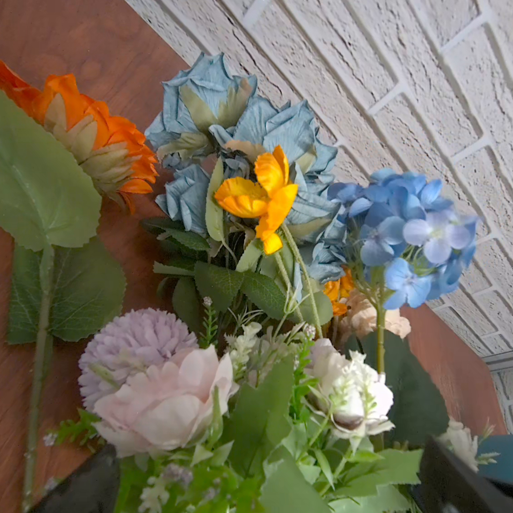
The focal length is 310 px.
Would moving the green stem at pixel (47, 261) rightward in the camera view bring it horizontally closer to the white bloom at pixel (356, 398)?
(1) no
(2) yes
Answer:
(2) yes
If this picture were projected onto a screen, which side would the green stem at pixel (47, 261) be on for the audience in front: right or left?
(1) right
(2) left
Answer:
(2) left
If you counted objects on each side of the photo's vertical midline, which side's count, right or left, would leave out the white bloom at pixel (356, 398)?
(1) left
(2) right
Answer:
(1) left
